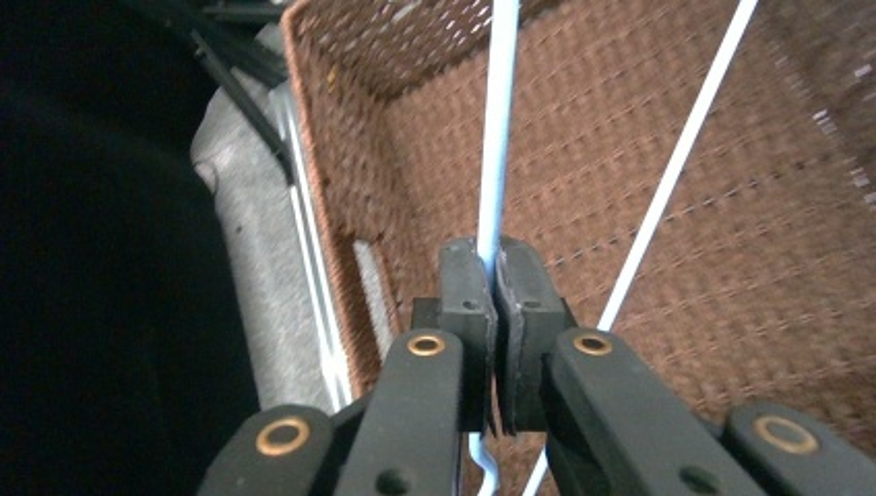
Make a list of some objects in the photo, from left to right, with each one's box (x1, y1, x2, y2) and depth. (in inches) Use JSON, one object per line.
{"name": "black fabric", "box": [0, 2, 258, 494], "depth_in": 29.7}
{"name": "brown wicker basket", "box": [283, 0, 876, 455], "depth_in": 9.9}

